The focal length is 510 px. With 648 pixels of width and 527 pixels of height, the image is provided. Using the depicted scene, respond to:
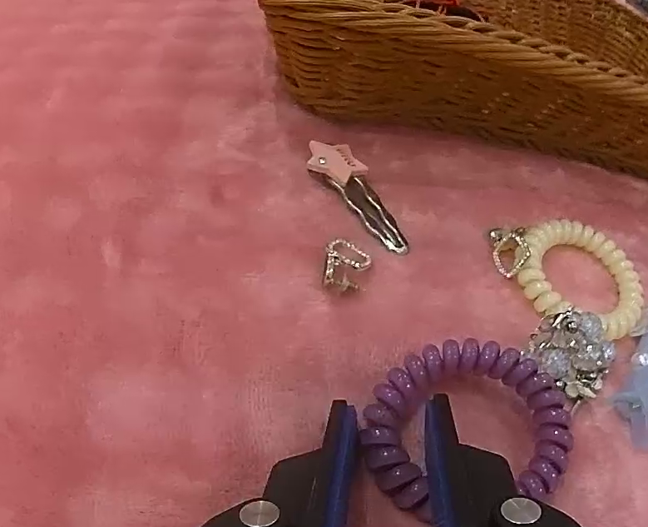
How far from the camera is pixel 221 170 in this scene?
182mm

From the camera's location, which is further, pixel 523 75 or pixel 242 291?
pixel 523 75

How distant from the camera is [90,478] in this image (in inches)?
4.02

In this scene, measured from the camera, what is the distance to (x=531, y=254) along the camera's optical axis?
173mm

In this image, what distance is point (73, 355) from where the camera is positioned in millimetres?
123

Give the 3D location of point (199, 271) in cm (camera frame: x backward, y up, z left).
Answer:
(-14.8, -0.2, 3.7)

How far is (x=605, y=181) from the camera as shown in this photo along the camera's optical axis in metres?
0.23

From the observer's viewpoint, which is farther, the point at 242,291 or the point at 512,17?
the point at 512,17

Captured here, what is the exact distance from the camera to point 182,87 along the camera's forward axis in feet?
0.71

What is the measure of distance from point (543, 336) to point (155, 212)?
13.0 centimetres

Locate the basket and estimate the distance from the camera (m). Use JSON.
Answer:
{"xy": [501, 72], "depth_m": 0.186}

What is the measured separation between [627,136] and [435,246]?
5.32 inches

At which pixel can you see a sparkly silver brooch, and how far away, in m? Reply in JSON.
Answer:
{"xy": [574, 356], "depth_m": 0.143}

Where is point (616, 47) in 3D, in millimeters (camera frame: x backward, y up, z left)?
(-321, 171, -218)

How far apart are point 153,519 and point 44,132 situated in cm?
15.6

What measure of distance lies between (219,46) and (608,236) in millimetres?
213

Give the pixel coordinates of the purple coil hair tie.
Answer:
[469,417]

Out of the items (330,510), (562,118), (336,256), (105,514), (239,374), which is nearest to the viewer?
(330,510)

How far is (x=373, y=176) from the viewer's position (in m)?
0.20

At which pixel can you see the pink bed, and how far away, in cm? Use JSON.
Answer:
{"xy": [2, 206], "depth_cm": 15.2}

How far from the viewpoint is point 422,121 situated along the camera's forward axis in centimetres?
22.2
